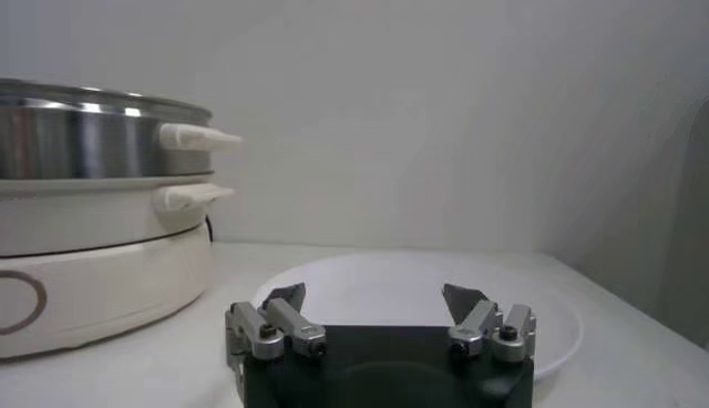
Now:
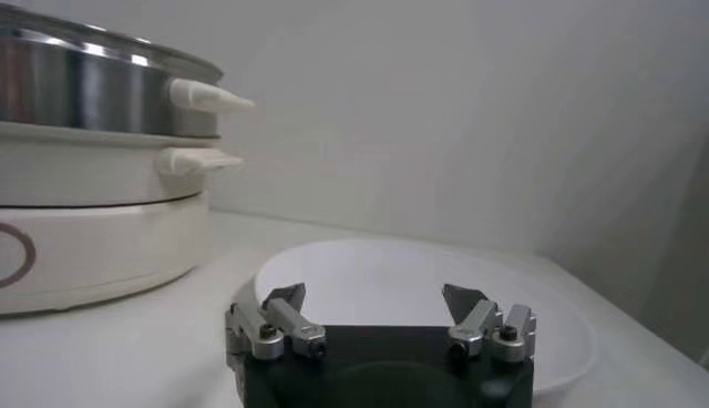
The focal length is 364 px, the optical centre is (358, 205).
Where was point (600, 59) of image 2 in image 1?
[575, 58]
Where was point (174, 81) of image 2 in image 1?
[162, 126]
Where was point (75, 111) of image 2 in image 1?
[77, 164]
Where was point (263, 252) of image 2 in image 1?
[265, 277]
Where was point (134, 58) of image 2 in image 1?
[127, 110]
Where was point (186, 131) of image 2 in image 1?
[179, 170]
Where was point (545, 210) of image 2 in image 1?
[541, 209]
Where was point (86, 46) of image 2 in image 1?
[84, 105]
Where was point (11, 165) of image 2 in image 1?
[22, 218]
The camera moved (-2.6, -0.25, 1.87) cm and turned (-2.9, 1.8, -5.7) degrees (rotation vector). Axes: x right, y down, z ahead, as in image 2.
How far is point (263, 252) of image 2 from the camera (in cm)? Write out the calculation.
In image 1: (265, 277)
Lens distortion: small
Without the rotation = (265, 277) rotated by (2.9, -1.8, 5.7) degrees = (248, 248)
Shift in x = 248 - 263 = -15 px
Pixels from centre = 248 - 358 = -110 px
Depth = (focal length × move right - pixels from centre × move ahead) / shift = (364 × (-2.6) - (-110) × 1.87) / (-15) = (-946.4 - (-205.7)) / (-15) = -740.7 / (-15) = 49.4 cm
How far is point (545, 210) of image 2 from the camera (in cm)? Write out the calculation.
In image 1: (541, 209)
Lens distortion: small
Without the rotation = (541, 209) rotated by (2.9, -1.8, 5.7) degrees = (526, 208)
Shift in x = 526 - 545 = -19 px
Pixels from centre = 526 - 358 = 168 px
Depth = (focal length × move right - pixels from centre × move ahead) / shift = (364 × (-2.6) - 168 × 1.87) / (-19) = (-946.4 - 314.16) / (-19) = -1260.56 / (-19) = 66.3 cm
